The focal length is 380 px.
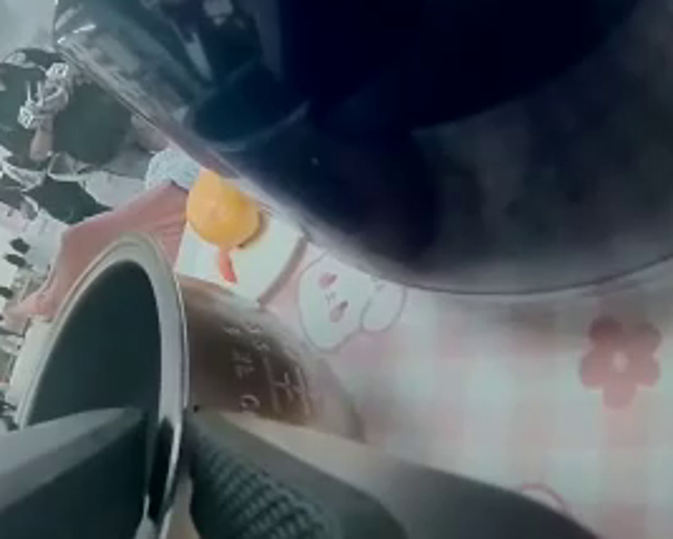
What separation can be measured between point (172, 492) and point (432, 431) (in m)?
0.150

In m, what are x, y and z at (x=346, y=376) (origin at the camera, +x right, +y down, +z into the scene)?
(0.008, 0.069, 0.255)

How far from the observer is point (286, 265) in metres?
0.320

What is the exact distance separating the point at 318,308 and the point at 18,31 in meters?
5.318

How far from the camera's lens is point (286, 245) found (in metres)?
0.328

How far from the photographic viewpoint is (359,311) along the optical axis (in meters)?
0.269

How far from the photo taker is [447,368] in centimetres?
21.8

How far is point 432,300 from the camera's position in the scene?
23.9 centimetres

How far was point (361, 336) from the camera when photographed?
260mm

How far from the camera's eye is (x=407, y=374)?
0.757 feet

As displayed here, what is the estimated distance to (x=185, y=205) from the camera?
1.166 meters

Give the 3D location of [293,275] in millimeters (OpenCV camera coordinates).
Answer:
(-34, 5, 319)

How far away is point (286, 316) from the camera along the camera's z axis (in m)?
0.309

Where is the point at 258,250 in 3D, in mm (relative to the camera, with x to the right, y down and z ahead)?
(-69, -17, 344)

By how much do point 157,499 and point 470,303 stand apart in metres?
0.183
